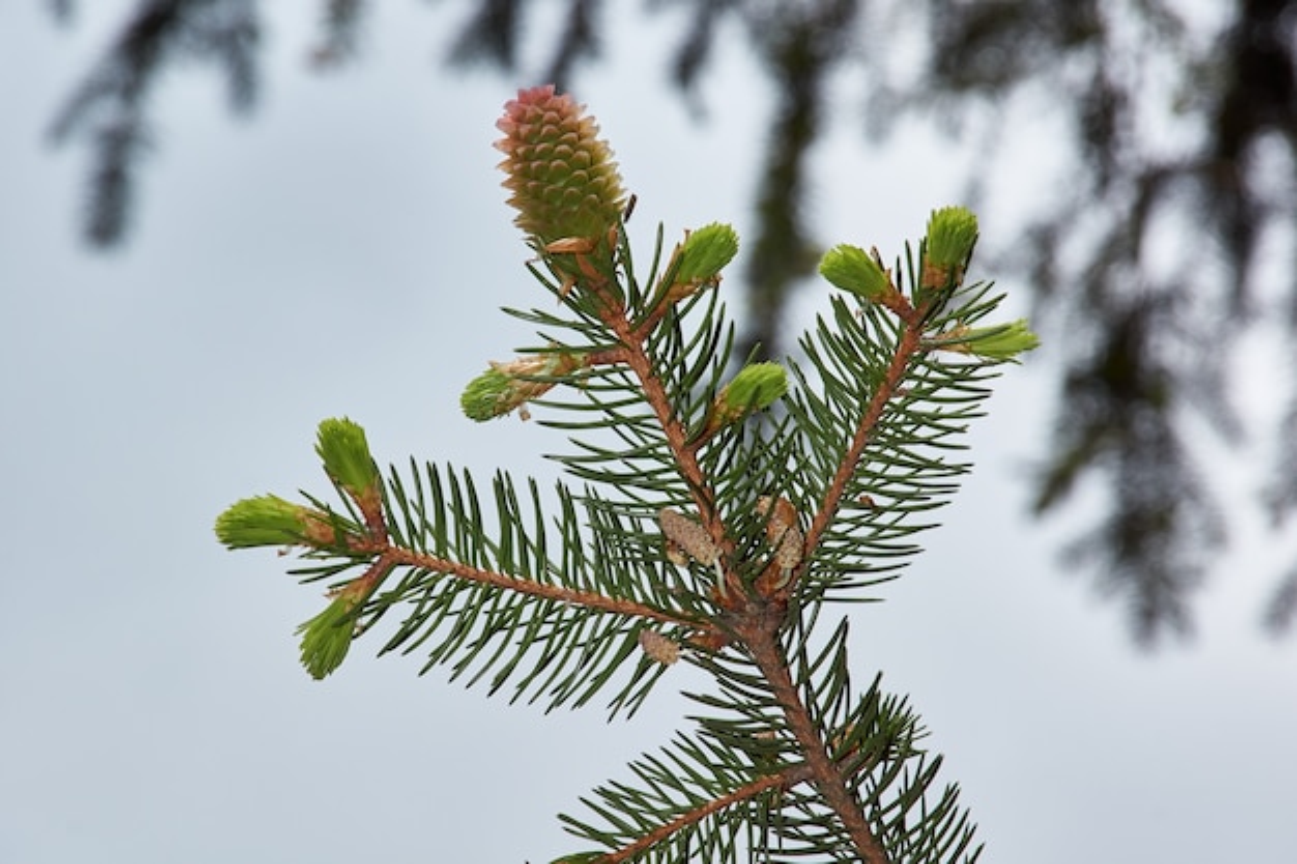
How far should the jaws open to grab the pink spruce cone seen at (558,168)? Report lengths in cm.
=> It's about 2.4 cm across.
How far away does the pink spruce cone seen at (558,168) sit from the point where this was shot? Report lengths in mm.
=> 466 mm from the camera.
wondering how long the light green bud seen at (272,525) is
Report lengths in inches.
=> around 1.0 in
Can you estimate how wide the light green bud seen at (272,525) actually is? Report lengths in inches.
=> I'd say 0.4 in.
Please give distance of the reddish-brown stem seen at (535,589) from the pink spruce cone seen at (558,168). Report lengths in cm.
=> Estimated: 9.8 cm.
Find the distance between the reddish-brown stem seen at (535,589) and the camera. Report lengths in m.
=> 0.495 m from the camera.
